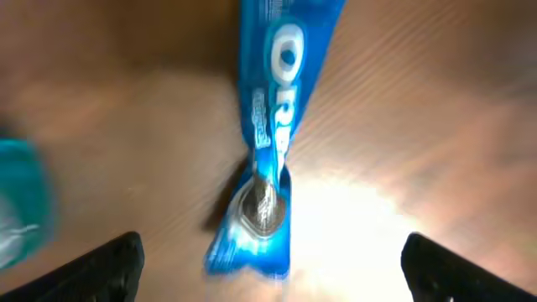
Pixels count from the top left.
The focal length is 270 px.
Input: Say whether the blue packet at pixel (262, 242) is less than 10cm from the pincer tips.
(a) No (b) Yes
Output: b
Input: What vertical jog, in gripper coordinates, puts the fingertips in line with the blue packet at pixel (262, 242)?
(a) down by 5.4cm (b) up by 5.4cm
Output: a
